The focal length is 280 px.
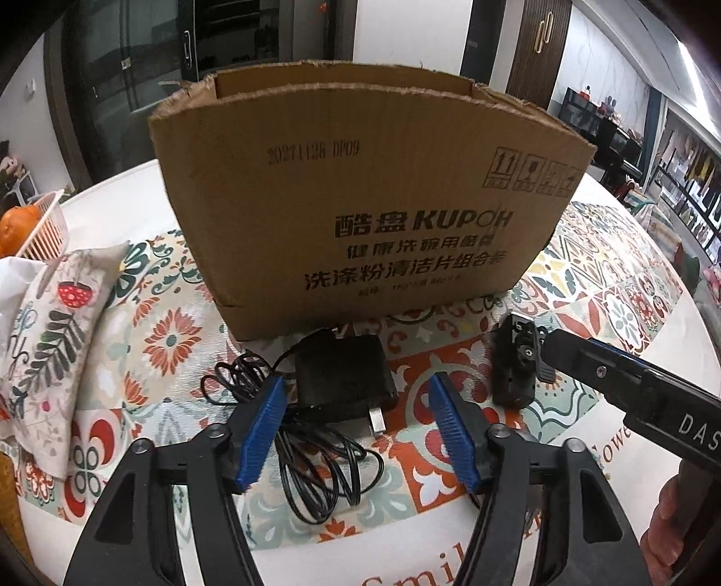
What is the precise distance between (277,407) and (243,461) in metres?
0.037

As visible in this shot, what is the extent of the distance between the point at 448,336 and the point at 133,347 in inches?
9.68

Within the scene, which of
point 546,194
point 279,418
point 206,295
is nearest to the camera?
point 279,418

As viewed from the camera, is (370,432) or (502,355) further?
(502,355)

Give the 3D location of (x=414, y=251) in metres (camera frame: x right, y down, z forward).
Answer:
(0.030, -0.029, 0.144)

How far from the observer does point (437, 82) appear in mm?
178

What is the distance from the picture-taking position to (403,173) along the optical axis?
0.331 feet

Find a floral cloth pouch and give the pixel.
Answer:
[50,333]

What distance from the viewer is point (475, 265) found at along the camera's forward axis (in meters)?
0.170

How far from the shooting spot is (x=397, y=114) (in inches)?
3.10

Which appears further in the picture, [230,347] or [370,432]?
[230,347]

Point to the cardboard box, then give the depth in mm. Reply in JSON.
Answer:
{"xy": [361, 194], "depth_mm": 105}

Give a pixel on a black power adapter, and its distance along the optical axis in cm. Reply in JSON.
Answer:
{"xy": [343, 378], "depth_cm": 14.3}

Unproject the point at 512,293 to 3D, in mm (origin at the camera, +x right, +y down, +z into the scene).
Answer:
(141, -12, 224)

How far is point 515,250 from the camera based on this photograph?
6.60 inches

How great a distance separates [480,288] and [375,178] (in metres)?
0.138

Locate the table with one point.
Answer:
(631, 473)

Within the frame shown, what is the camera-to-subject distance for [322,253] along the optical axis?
12.8 centimetres

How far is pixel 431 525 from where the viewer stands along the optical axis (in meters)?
0.117

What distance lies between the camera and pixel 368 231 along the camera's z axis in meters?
0.124

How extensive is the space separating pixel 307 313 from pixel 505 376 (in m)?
0.134
